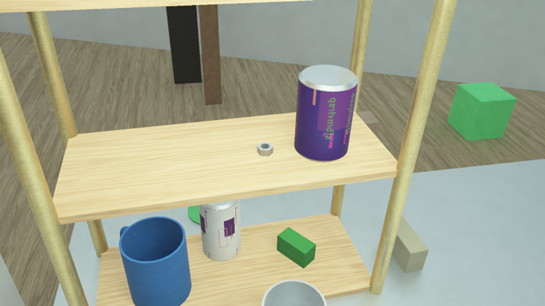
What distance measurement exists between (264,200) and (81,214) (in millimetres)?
441

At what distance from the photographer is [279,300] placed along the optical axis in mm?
590

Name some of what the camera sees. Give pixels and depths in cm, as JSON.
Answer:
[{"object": "block", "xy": [409, 248], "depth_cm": 69.6}, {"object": "mug", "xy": [159, 274], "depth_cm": 58.3}, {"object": "can", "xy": [324, 112], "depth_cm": 51.5}]

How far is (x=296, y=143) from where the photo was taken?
0.569m

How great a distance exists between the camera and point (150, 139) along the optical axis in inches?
23.49

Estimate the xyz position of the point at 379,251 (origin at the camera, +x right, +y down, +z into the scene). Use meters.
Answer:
(0.158, 0.146, 0.631)

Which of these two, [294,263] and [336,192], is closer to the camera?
[294,263]

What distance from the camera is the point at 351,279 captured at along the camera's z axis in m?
0.689

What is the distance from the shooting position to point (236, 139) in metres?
0.604

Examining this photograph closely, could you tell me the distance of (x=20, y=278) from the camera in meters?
1.580

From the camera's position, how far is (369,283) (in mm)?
683

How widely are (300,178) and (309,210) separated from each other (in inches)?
12.76

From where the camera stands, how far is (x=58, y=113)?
1.874ft

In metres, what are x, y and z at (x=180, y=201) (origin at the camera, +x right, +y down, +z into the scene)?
(-0.106, 0.056, 0.491)

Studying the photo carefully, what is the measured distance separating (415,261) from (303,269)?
0.608ft

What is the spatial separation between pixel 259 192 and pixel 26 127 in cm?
25.4

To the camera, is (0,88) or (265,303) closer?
(0,88)

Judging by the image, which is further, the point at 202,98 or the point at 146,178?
the point at 202,98
